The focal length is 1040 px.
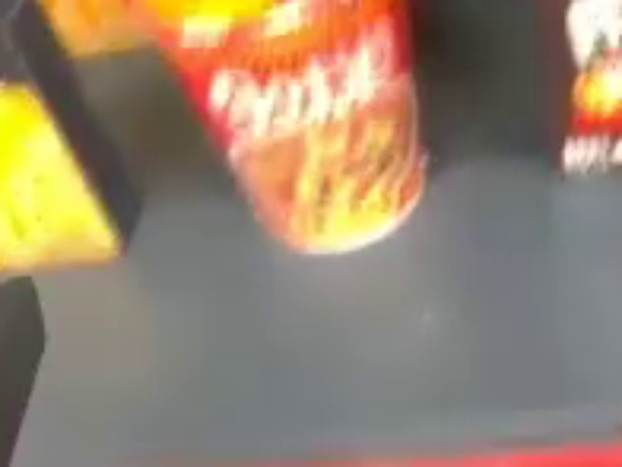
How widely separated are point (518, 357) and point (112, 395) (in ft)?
0.457

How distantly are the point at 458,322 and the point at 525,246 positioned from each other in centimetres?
3.9

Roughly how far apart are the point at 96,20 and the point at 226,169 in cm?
12.4

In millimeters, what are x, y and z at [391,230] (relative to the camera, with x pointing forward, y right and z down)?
(383, 30, -1)

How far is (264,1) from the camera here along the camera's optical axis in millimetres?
313

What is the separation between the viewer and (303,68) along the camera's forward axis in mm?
321

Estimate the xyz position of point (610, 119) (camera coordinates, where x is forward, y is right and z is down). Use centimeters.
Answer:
(35.9, 10.2, -3.9)

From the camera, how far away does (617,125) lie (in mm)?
360

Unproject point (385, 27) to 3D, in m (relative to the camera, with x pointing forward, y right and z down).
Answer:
(0.328, 0.023, -0.062)

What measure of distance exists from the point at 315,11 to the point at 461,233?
104mm

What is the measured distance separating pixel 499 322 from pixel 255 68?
112 millimetres

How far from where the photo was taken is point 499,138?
0.406m

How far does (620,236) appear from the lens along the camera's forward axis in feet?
1.162

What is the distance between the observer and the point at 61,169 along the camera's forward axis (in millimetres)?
382

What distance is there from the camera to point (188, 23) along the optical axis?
314mm

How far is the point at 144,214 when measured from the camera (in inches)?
16.73

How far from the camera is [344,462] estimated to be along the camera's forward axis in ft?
1.037

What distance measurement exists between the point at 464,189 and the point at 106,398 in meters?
0.150
